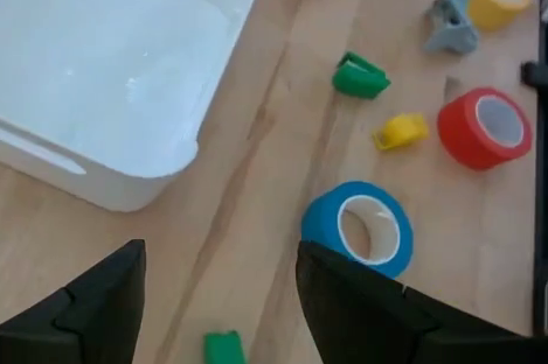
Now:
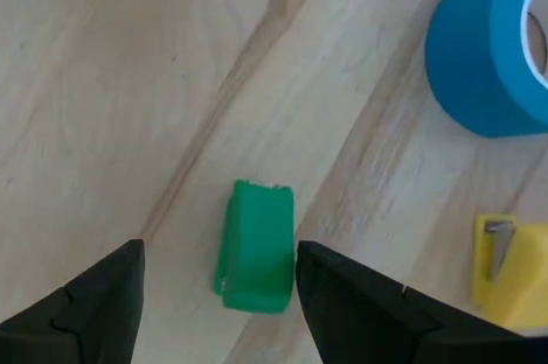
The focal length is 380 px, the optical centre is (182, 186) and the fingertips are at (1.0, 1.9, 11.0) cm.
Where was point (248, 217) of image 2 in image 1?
[217, 358]
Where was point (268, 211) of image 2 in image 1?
[227, 351]
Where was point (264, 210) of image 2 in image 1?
[225, 351]
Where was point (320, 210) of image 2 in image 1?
[260, 346]
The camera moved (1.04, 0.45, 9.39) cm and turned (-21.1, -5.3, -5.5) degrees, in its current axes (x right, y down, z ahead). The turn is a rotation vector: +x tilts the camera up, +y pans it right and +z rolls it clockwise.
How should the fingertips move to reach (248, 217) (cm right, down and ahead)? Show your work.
Match in image 1: (217, 358)
Lens distortion: small
Without the rotation = (217, 358) rotated by (21.1, 5.3, 5.5) degrees = (239, 213)
Disparity in x = 239 - 248 = -9 px, too small to triangulate
Depth ~ 11.1 cm
Right of the camera = (x - centre x) * depth / focal length = (248 - 182) * 11.1 / 380 = 1.9 cm
Down from the camera = (y - centre y) * depth / focal length = (217 - 186) * 11.1 / 380 = 0.9 cm
Offset = (right, down, depth) - fingertips = (1.9, 0.9, 11.1) - (1.0, 1.9, 11.0) = (0.9, -1.0, 0.1) cm
Between the fingers? yes
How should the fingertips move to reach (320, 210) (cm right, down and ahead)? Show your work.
Match in image 1: (260, 346)
Lens distortion: small
Without the rotation = (260, 346) rotated by (21.1, 5.3, 5.5) degrees = (281, 207)
Disparity in x = 281 - 320 = -39 px
Pixels from centre = 281 - 182 = 99 px
Depth = (focal length * move right - pixels from centre * move ahead) / disparity = (380 * 1.04 - 99 * 9.39) / (-39) = (395.2 - 929.61) / (-39) = -534.41 / (-39) = 13.7 cm
Right of the camera = (x - centre x) * depth / focal length = (320 - 182) * 13.7 / 380 = 5.0 cm
Down from the camera = (y - centre y) * depth / focal length = (210 - 186) * 13.7 / 380 = 0.9 cm
Offset = (right, down, depth) - fingertips = (5.0, 0.9, 13.7) - (1.0, 1.9, 11.0) = (4.0, -1.0, 2.7) cm
Between the fingers? no
